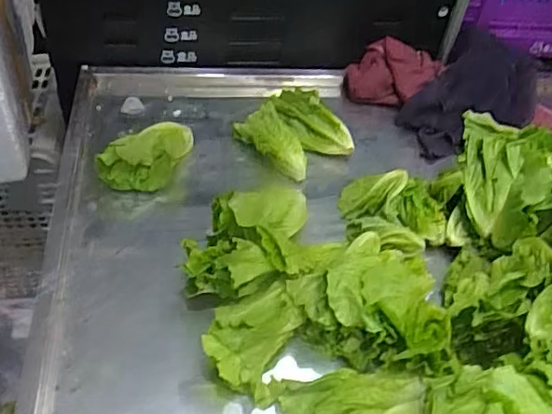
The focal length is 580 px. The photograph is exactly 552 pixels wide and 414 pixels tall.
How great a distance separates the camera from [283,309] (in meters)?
0.550

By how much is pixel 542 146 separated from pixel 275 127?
1.123ft

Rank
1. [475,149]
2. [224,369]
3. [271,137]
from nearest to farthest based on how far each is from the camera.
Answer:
[224,369] < [475,149] < [271,137]

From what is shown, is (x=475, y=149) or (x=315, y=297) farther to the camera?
(x=475, y=149)

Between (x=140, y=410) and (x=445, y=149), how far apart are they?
541 millimetres

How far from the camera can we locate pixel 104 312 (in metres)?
0.609

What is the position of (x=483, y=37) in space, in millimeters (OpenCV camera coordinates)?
(327, -267, 916)

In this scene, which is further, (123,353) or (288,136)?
(288,136)

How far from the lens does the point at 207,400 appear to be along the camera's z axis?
558mm

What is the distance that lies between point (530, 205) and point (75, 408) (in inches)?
18.82

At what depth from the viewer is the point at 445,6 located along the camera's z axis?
0.860m

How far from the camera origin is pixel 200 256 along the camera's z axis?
575 millimetres

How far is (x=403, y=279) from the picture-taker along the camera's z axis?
59.9 centimetres

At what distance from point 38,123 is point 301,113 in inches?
21.36

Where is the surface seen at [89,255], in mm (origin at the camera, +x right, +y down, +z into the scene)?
(-213, 55, 662)

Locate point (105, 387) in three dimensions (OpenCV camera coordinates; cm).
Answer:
(-16.2, 17.2, 55.3)

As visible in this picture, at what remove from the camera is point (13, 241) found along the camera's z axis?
1218mm

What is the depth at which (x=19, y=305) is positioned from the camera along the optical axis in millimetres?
1239

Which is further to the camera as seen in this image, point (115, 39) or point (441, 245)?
point (115, 39)

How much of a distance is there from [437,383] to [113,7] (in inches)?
25.17

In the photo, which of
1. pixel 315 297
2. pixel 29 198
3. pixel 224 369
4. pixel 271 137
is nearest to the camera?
pixel 224 369

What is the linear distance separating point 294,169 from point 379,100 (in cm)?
21.3

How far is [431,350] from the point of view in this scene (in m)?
0.511
